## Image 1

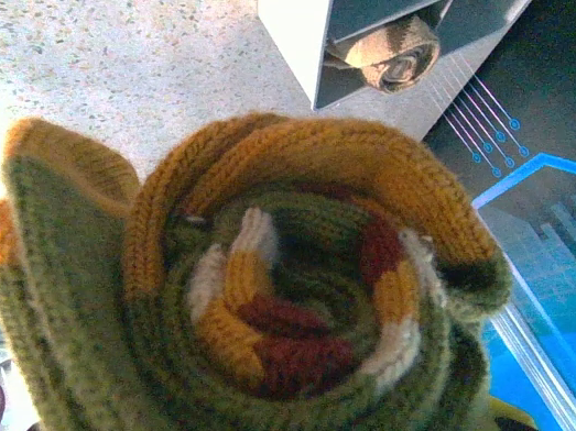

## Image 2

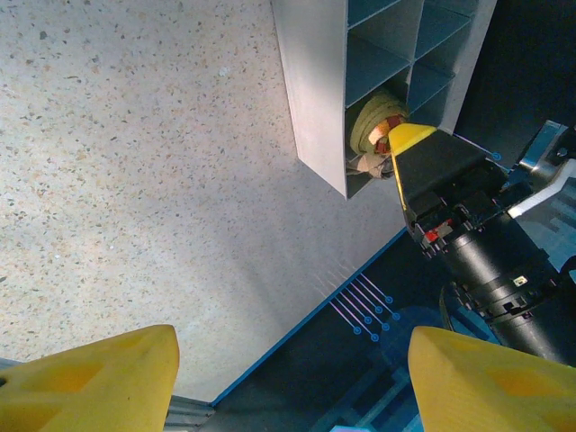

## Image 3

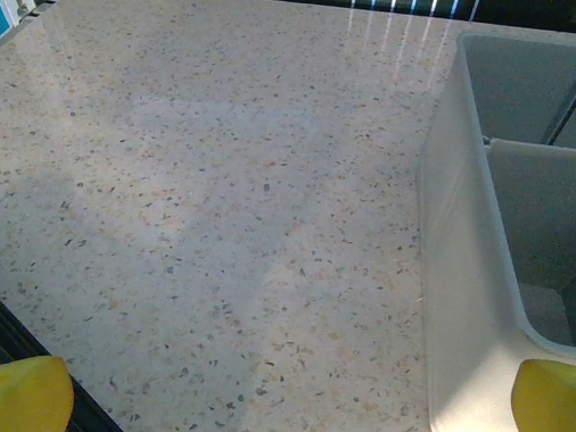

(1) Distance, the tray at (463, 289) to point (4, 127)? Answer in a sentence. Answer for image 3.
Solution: It's about 26.9 cm.
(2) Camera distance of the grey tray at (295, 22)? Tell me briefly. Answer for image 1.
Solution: Looks like 22.3 cm.
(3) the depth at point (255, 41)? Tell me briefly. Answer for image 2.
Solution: Estimated at 26.8 cm.
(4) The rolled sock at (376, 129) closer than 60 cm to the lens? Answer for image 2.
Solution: Yes.
